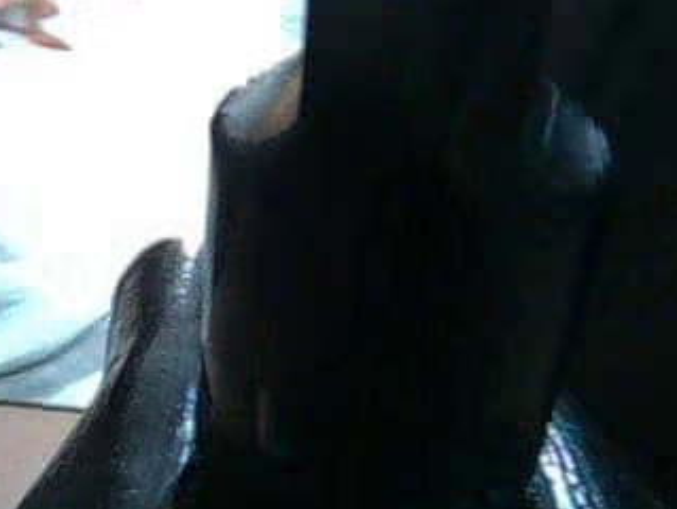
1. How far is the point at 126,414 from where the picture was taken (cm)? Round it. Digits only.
6
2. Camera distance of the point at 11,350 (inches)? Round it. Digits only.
47
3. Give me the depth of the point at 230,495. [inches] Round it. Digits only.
2
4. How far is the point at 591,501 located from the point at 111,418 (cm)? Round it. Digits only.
4
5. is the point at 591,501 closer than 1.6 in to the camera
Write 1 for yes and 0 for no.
0
